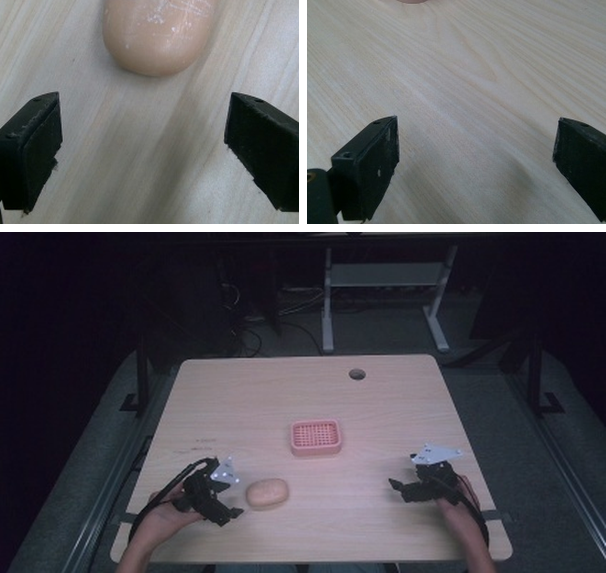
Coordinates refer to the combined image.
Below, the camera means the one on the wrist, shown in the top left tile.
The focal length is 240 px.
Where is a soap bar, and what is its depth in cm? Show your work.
Pixel: (162, 12)
Edges: (104, 18), (212, 18)
Apparent size = 212 − 104 = 108 px
Actual size ≈ 5.5 cm
Depth = focal length × actual size / apparent size = 240 × 5.5 / 108 = 12.2 cm
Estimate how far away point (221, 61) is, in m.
0.14
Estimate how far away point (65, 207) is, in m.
0.13
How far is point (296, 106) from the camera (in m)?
0.13
